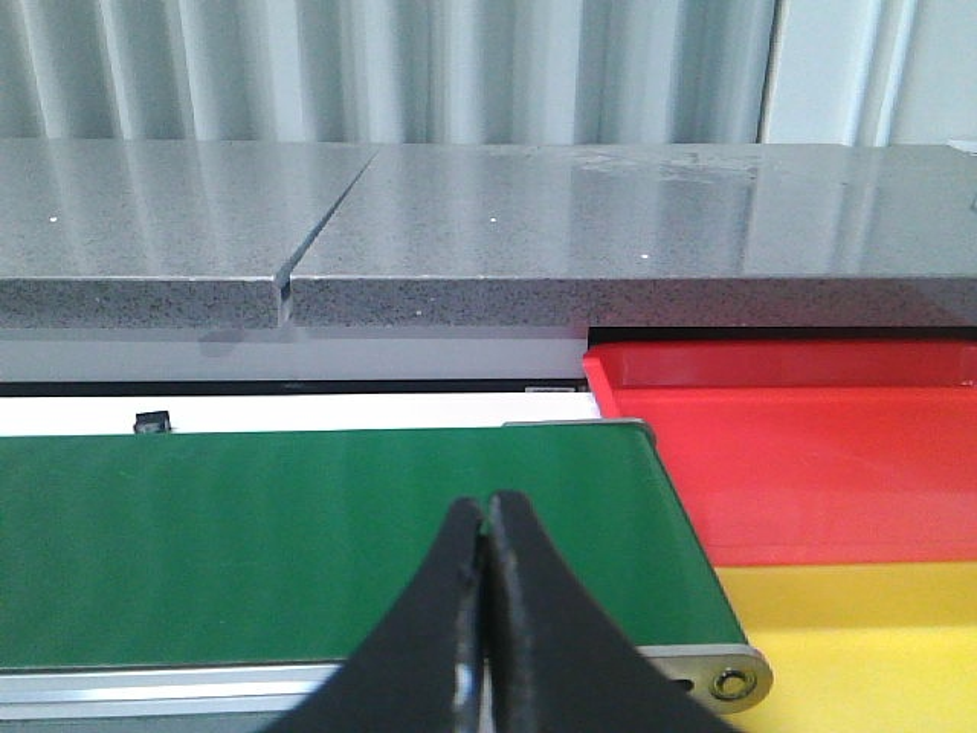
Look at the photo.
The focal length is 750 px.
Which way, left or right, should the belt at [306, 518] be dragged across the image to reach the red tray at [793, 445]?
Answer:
Right
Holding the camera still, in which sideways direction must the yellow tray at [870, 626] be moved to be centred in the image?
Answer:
Left
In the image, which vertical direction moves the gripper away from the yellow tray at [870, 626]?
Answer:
Up
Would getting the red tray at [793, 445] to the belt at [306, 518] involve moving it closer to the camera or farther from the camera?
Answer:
Closer
